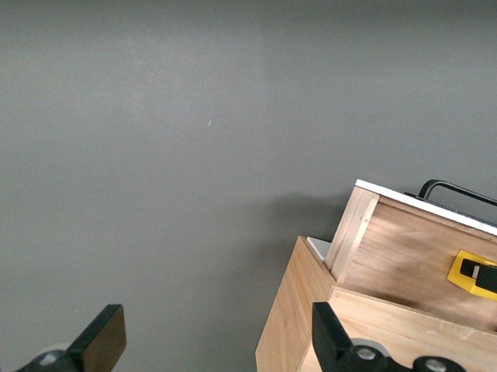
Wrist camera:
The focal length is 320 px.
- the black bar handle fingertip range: 37 cm
